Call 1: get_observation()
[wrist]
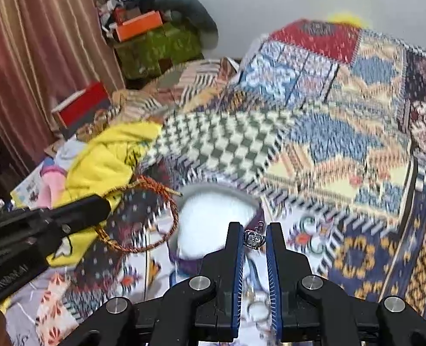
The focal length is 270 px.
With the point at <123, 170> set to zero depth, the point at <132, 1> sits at 81.1cm.
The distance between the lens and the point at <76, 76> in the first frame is 161.6cm.
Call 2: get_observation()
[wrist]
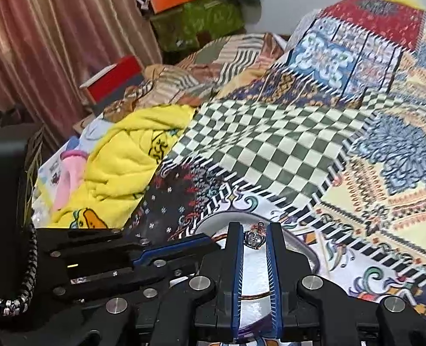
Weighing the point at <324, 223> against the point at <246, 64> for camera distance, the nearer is the point at <324, 223>.
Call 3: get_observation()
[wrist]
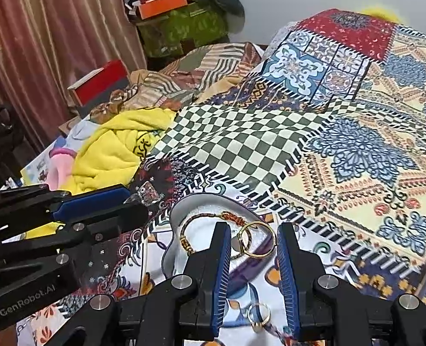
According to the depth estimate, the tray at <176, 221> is 25.0cm from the camera.
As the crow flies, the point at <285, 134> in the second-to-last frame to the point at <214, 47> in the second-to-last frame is 92.5cm.
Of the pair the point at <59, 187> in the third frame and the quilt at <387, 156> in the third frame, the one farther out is the point at <59, 187> in the third frame.
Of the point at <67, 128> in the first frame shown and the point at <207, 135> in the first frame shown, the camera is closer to the point at <207, 135> in the first frame shown.
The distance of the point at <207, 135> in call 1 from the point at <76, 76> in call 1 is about 169.0cm.
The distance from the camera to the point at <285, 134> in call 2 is 26.3cm.
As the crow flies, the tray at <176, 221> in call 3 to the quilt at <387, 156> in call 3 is 23.4cm.
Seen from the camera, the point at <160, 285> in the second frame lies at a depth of 13.4cm.
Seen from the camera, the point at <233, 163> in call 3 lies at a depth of 31.7cm.
